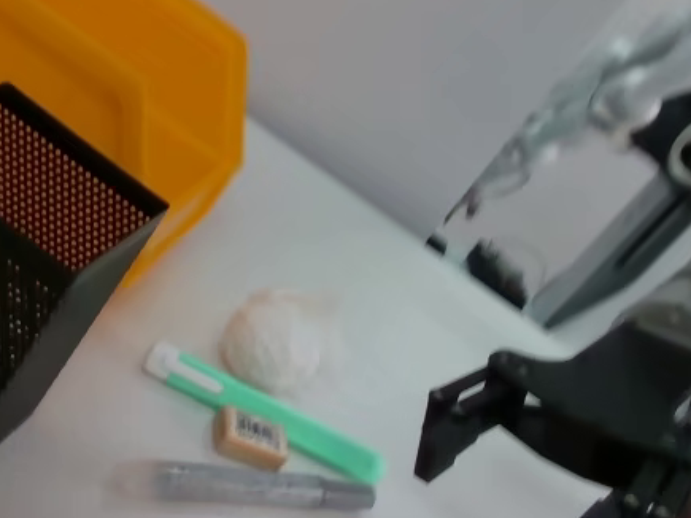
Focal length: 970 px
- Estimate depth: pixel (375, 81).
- around 770 millimeters
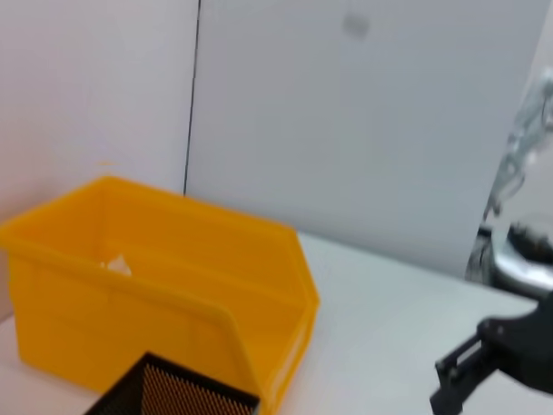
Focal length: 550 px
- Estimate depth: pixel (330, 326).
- around 541 millimeters
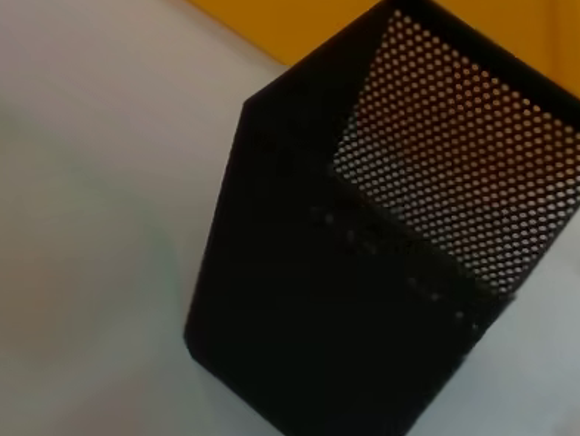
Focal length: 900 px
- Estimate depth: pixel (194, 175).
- around 342 millimeters
